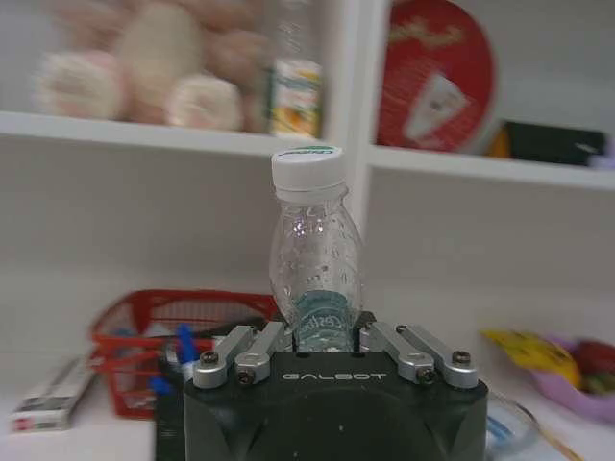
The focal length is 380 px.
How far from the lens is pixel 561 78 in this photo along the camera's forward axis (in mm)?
611

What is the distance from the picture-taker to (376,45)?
1.121ft

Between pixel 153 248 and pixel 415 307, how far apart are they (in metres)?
0.45

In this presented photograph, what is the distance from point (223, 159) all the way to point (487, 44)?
408mm

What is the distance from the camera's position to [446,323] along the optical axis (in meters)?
0.67

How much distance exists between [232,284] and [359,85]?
0.38 metres

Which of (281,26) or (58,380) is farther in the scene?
(58,380)

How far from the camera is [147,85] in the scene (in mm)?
417

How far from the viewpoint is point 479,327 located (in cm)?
67.5

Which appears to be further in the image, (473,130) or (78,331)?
(78,331)

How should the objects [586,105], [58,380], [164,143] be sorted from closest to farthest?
[164,143] < [58,380] < [586,105]

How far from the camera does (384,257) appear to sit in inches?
24.88

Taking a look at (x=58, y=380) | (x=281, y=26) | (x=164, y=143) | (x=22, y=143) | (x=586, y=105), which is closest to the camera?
(x=164, y=143)

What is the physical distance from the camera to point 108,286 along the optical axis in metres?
0.58

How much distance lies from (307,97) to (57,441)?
1.511ft

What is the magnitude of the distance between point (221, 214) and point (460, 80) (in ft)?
1.30

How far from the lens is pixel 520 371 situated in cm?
65.8

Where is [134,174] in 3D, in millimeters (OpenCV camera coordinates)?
(-252, -89, 560)

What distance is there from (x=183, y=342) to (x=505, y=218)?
0.55m

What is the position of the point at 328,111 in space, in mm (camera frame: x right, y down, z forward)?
(25, -123, 381)

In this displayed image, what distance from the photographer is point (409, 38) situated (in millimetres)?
501

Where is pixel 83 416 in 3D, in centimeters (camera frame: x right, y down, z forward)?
(-26.7, 22.2, 45.3)

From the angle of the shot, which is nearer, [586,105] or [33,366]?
[33,366]
